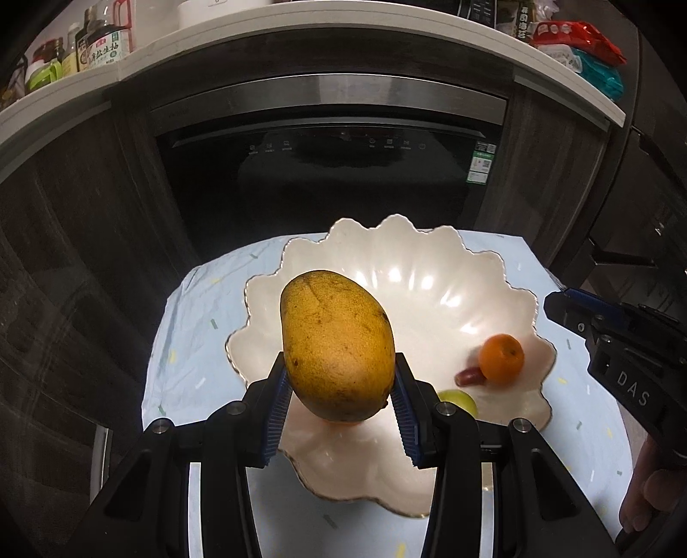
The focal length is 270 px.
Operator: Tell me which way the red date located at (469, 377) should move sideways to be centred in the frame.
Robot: Left.
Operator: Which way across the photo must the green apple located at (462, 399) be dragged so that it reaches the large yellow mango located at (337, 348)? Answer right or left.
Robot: Left.
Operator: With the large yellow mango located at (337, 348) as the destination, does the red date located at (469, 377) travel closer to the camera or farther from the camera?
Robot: Closer.
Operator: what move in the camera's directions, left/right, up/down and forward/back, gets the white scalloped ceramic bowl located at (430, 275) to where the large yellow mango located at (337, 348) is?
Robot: Left by 103 mm, then down by 39 mm, then back by 195 mm.
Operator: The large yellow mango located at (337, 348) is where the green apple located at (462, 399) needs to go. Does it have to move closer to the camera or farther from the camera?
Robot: Closer.
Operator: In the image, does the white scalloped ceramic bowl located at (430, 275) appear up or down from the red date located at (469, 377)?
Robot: Up.
